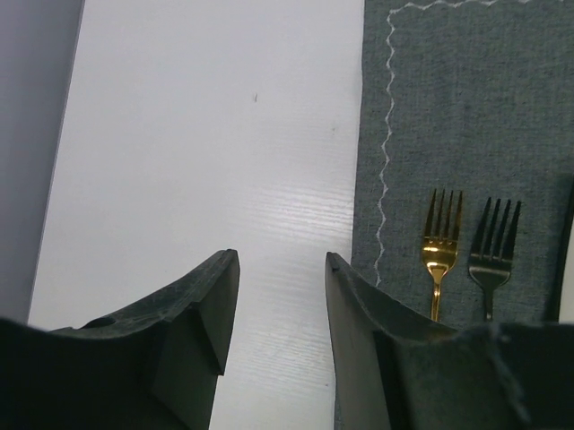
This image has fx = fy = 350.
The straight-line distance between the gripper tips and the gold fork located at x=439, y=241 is 14.5 cm.
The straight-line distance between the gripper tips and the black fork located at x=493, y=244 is 16.6 cm.
